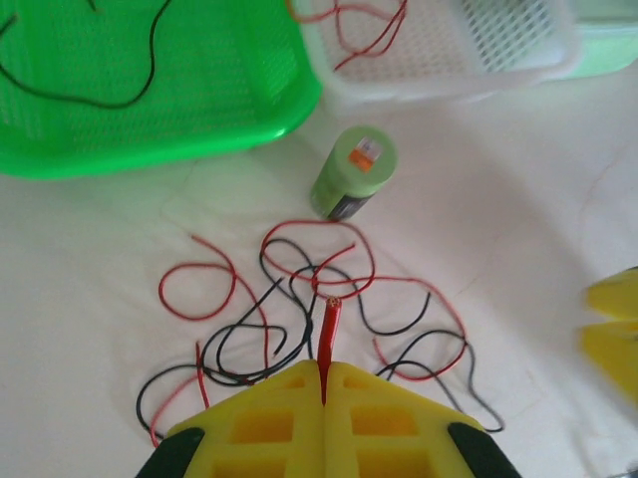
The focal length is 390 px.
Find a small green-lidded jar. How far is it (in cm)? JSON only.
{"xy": [360, 164], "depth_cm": 29.0}
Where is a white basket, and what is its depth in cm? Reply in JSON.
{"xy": [457, 47], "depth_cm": 45.9}
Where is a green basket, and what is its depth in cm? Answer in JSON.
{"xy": [233, 87], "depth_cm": 39.5}
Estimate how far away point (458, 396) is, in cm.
37.5
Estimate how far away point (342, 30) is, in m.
0.43
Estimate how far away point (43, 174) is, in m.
0.26
